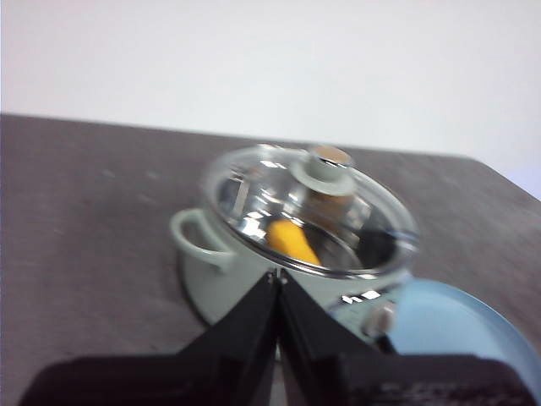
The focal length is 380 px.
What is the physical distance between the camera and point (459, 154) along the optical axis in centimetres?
112.3

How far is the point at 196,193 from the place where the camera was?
0.610m

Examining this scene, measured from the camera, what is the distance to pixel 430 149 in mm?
1094

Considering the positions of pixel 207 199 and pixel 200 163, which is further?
pixel 200 163

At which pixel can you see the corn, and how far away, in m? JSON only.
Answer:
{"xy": [292, 239], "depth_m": 0.421}

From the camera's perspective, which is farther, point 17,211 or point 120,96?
point 120,96

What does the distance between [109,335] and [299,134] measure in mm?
666

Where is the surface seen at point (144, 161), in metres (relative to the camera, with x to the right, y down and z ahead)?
(-0.223, -0.070, 0.650)

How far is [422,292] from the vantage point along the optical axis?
1.732 ft

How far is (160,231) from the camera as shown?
512 mm

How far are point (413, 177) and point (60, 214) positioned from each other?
71.5 centimetres

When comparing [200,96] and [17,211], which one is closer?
[17,211]

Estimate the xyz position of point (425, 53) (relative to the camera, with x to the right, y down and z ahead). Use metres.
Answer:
(0.348, -0.351, 0.903)

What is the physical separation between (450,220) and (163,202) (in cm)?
53.9

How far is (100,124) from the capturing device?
2.359 feet

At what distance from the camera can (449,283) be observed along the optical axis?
0.576 m

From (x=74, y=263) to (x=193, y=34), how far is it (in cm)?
48.4

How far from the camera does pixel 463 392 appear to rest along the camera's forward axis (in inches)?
2.06
